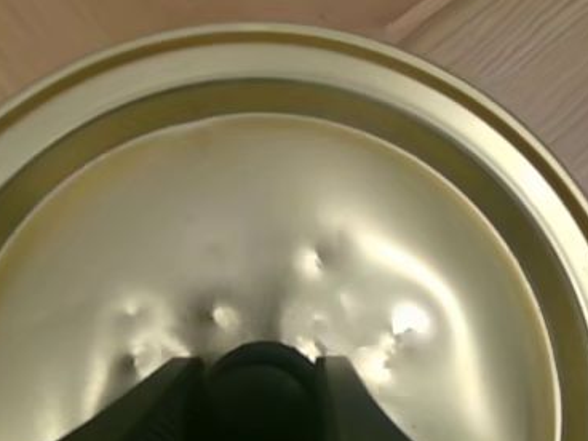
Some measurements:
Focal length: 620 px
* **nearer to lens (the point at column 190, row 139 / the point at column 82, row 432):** the point at column 82, row 432
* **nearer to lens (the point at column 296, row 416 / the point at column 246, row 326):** the point at column 296, row 416
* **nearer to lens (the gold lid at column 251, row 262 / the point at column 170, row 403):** the point at column 170, row 403
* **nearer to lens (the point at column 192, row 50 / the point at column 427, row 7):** the point at column 192, row 50
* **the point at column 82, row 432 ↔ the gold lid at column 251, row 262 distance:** 5.8 centimetres
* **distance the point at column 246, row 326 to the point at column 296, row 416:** 3.2 centimetres
